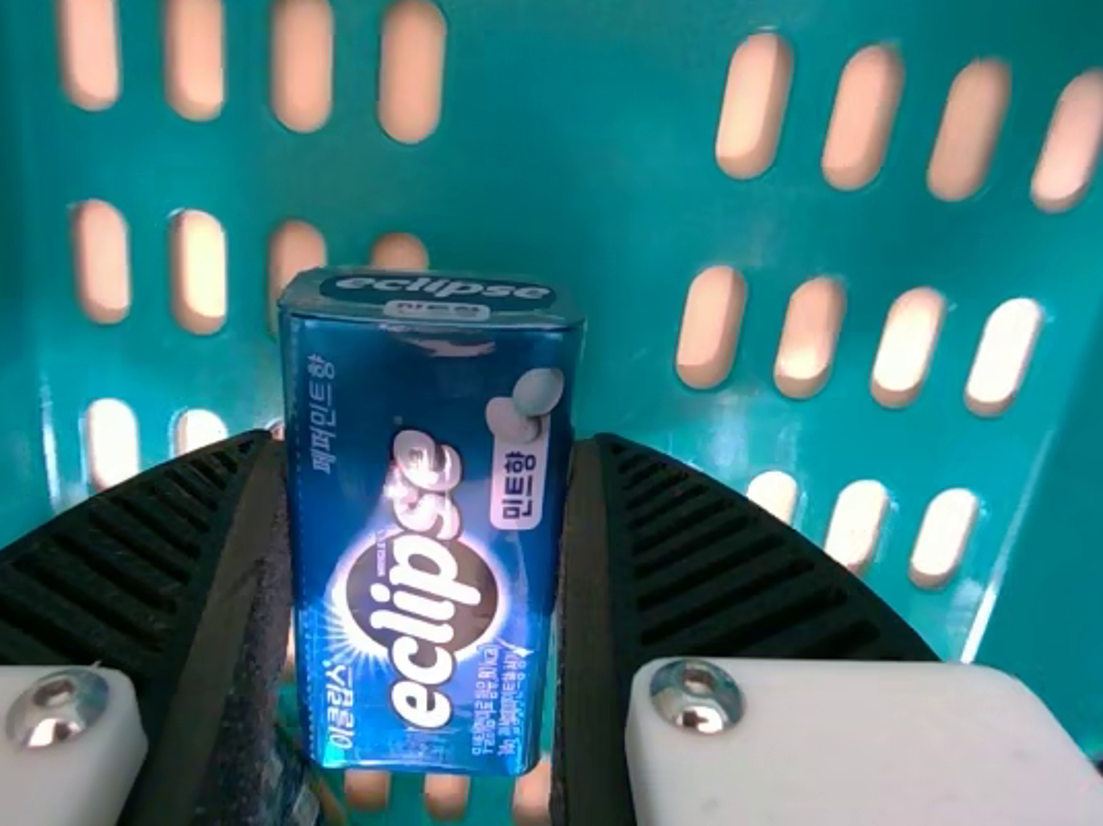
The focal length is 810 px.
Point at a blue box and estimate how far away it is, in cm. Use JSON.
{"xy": [427, 382], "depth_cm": 10.5}
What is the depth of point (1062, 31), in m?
0.128
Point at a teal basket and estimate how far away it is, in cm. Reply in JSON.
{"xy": [743, 128], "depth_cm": 13.4}
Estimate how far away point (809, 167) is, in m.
0.136
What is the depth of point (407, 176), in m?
0.137
